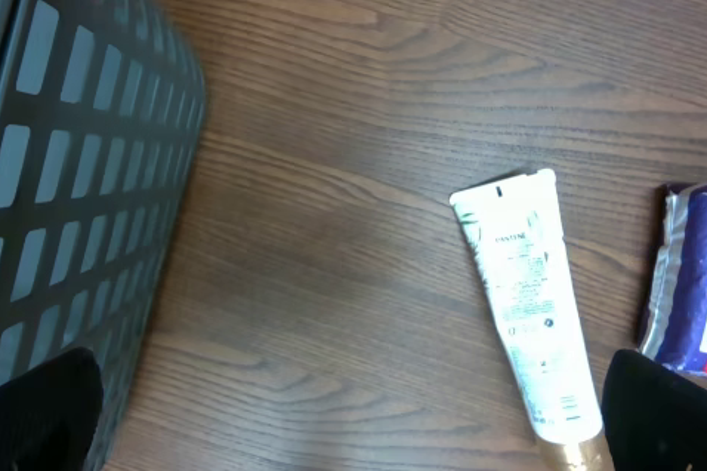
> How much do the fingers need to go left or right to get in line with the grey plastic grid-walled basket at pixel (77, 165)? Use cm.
About 10.1 cm left.
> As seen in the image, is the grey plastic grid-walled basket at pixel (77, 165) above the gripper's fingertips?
Yes.
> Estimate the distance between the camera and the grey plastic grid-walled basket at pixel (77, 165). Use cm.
18.2 cm from the camera.
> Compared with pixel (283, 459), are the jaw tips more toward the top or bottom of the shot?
The jaw tips are closer to the top edge than pixel (283, 459).
